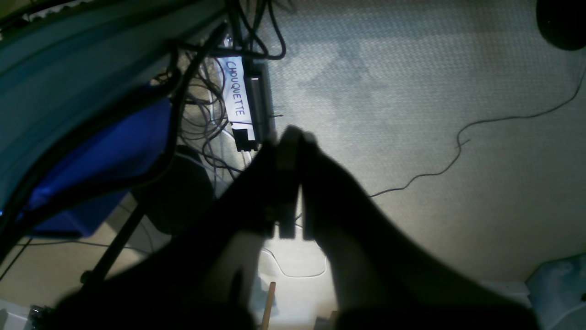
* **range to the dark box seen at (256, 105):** 23.2 inches
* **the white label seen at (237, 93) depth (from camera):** 22.6 inches
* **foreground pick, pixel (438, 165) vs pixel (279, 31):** Pixel (279, 31)
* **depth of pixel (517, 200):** 35.1 inches
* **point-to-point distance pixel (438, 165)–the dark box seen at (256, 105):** 24.0 inches
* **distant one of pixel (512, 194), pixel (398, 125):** Pixel (512, 194)
